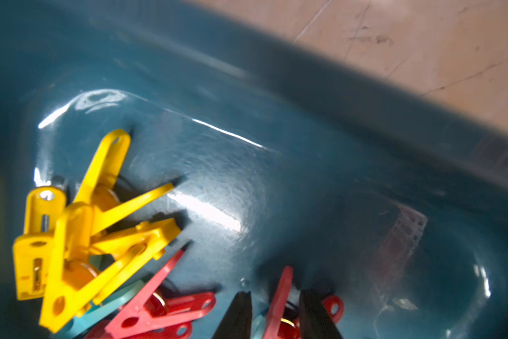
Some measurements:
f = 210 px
Prompt: Tap the red clothespin at pixel x=149, y=313 on its side nearest the yellow clothespin at pixel x=46, y=200. Does it scoot left or right as the camera sees it?
Response: right

Prompt: Would a small leftward step of the gripper, as seen by the wrist camera, shrink its side-to-side gap to the red clothespin at pixel x=149, y=313?
Response: yes

